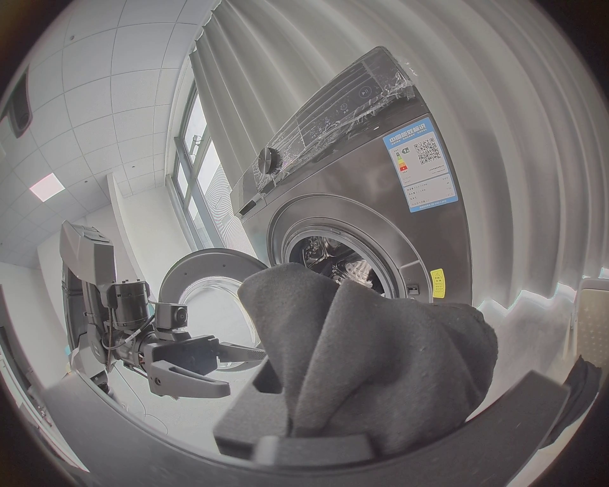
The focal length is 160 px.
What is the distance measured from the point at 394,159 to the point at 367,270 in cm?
56.2

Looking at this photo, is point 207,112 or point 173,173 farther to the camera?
point 173,173

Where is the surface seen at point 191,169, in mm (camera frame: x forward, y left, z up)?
(2237, 1853, 1217)

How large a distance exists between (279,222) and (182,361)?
349 millimetres

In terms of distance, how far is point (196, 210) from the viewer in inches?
111.95

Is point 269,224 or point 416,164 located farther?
point 269,224

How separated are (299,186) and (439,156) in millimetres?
239

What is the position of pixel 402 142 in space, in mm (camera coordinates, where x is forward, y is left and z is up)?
(171, -125, 129)

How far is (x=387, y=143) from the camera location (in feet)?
0.602

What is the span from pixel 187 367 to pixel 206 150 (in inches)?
96.16

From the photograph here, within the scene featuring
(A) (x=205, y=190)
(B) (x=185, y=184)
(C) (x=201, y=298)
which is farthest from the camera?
(B) (x=185, y=184)

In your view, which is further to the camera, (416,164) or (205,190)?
(205,190)

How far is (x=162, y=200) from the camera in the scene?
9.718ft

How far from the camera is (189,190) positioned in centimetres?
265.7

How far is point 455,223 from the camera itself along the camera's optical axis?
16.6 centimetres

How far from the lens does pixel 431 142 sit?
0.149 meters

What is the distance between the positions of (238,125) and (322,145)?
3.346 ft

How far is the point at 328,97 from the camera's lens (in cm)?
20.1

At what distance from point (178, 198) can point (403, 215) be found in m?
4.311

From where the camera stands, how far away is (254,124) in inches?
32.60

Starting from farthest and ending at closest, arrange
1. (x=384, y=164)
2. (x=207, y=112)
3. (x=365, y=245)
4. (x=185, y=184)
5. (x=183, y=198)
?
(x=183, y=198), (x=185, y=184), (x=207, y=112), (x=365, y=245), (x=384, y=164)

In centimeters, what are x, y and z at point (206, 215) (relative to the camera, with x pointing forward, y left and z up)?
(245.9, 162.5, 45.9)

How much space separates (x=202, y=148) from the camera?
1798 mm
